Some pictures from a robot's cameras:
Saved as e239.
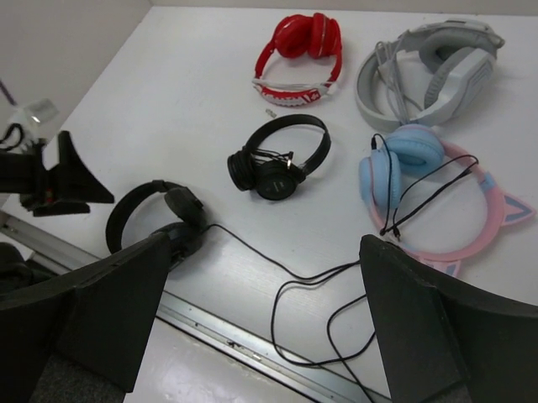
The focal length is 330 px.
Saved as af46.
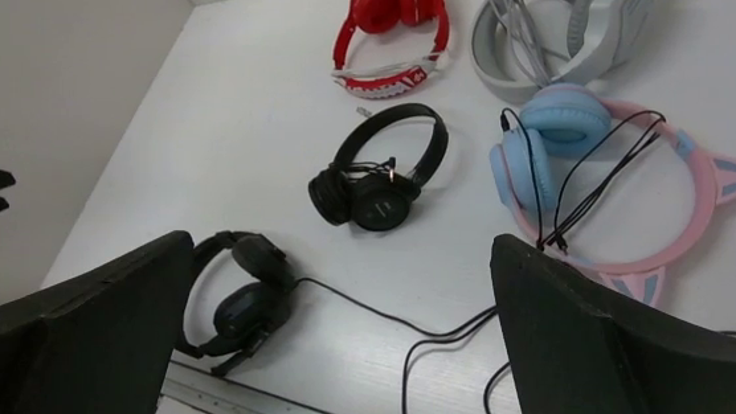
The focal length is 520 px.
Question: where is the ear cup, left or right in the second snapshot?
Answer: right

